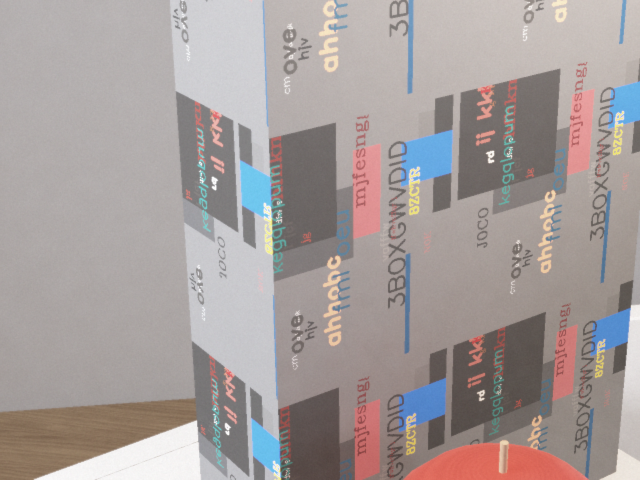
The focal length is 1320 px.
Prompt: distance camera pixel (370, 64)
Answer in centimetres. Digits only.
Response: 39.1

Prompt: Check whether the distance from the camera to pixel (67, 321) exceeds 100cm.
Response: Yes.

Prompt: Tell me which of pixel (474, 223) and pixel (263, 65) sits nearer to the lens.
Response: pixel (263, 65)

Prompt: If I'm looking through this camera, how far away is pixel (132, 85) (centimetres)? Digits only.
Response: 293.1

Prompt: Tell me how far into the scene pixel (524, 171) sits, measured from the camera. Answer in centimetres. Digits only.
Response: 44.3

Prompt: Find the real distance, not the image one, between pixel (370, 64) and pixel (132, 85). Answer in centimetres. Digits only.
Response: 259.2

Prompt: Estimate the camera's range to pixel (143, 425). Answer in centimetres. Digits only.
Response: 316.2

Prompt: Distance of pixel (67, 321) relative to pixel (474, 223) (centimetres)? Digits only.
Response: 279.6

